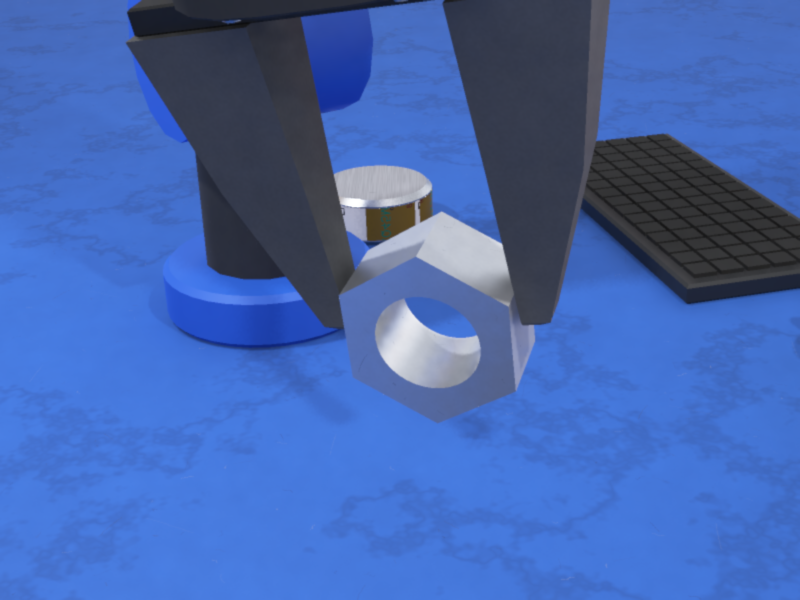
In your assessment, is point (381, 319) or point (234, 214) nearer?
point (381, 319)

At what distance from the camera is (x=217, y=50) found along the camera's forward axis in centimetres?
23.9

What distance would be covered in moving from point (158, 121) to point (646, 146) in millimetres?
457

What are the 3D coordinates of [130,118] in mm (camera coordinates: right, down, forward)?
(-269, -181, 1203)

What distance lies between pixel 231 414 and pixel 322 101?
0.644 feet

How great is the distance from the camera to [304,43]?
0.847 feet

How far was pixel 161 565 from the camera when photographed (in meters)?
0.545

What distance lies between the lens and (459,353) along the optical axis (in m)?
0.282

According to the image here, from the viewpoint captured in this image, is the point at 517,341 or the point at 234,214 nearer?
the point at 517,341

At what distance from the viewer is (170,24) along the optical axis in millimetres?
241

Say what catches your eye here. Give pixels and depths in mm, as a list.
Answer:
- keyboard (691, 220): 860 mm

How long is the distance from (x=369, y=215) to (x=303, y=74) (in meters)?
0.611

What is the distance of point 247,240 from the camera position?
0.735 meters

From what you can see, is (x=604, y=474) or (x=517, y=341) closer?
(x=517, y=341)

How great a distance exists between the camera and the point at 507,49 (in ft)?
0.726

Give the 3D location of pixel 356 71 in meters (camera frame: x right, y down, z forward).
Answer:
(-0.026, -0.136, 0.715)

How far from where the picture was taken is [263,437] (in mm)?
643

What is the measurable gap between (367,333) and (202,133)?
57mm
